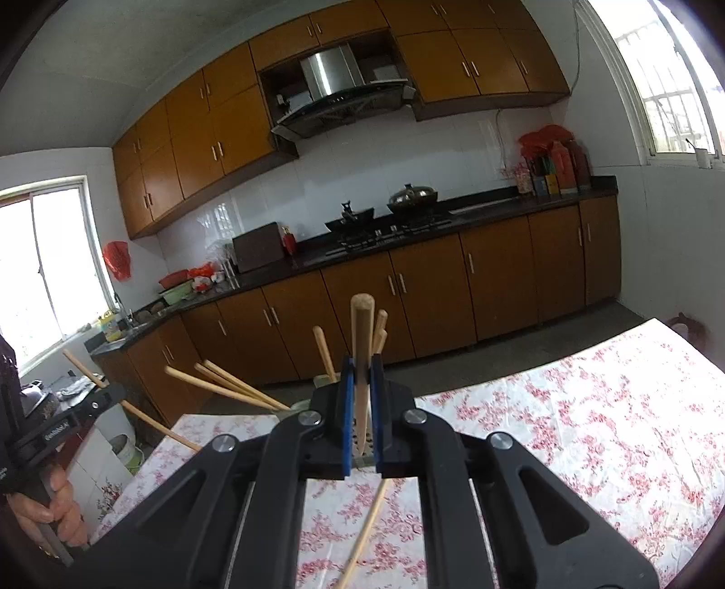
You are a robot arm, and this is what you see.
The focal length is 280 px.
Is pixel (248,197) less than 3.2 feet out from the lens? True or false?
False.
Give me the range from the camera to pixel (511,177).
5.5 feet.
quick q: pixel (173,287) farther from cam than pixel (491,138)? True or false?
True.
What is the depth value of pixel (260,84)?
4.3 feet.
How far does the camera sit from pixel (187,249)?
7.1 feet.
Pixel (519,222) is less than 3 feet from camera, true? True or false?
False.
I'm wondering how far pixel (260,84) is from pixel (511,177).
6.0 feet.
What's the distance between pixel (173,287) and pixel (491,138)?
9.0 feet.
